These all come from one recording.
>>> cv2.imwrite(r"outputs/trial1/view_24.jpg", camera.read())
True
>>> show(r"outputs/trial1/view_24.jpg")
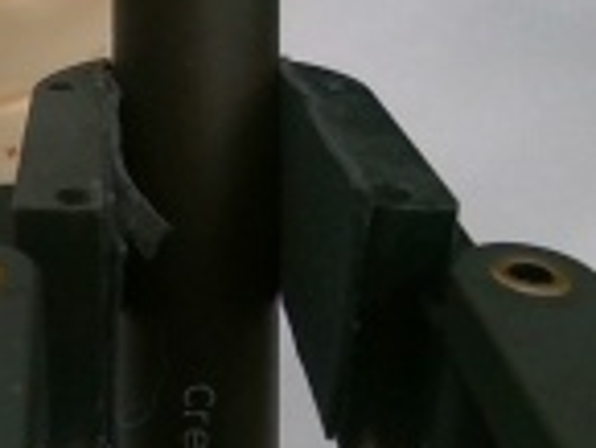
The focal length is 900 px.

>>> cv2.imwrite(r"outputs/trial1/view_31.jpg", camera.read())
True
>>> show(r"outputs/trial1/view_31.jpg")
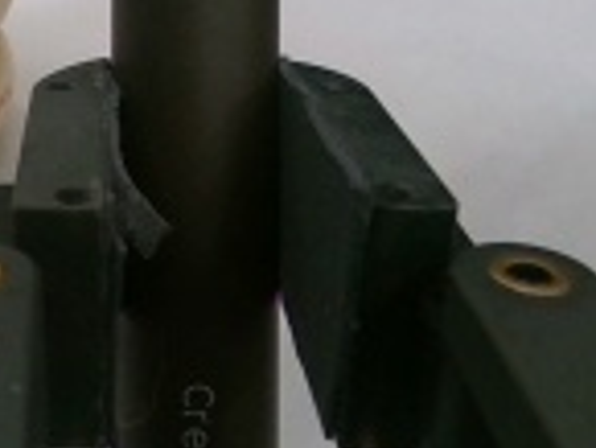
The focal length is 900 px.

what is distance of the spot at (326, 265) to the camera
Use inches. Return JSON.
{"estimate_in": 3}
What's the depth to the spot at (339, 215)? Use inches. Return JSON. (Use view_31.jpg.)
{"estimate_in": 3}
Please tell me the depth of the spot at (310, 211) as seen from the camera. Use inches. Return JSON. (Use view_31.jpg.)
{"estimate_in": 3}
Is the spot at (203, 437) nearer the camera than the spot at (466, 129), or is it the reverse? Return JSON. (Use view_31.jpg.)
{"estimate": "spot at (203, 437)"}
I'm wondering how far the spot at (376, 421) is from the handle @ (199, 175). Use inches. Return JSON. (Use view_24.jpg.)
{"estimate_in": 1}
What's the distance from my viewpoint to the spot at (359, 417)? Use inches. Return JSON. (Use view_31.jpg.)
{"estimate_in": 3}
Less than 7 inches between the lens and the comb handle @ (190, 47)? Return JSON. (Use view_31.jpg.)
{"estimate": true}
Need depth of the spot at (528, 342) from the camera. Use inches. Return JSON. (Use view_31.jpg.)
{"estimate_in": 3}
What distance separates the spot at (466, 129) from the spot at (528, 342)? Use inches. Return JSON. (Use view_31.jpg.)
{"estimate_in": 9}
